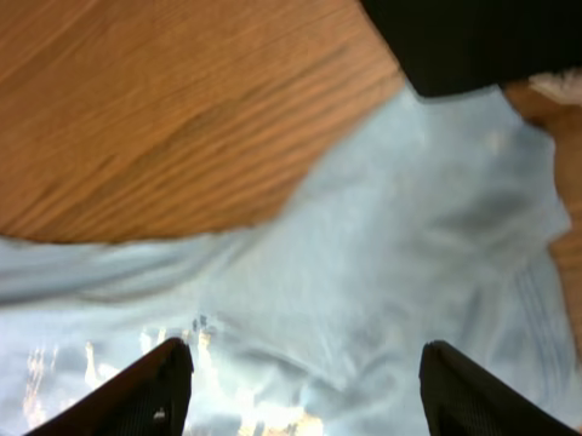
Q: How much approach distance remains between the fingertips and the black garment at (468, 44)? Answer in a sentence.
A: The approach depth from the fingertips to the black garment at (468, 44) is about 2.1 in.
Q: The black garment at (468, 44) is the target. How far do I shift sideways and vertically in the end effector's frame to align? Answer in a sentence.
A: The alignment correction needed for the black garment at (468, 44) in the tool frame is 1.9 in right and 2.7 in up.
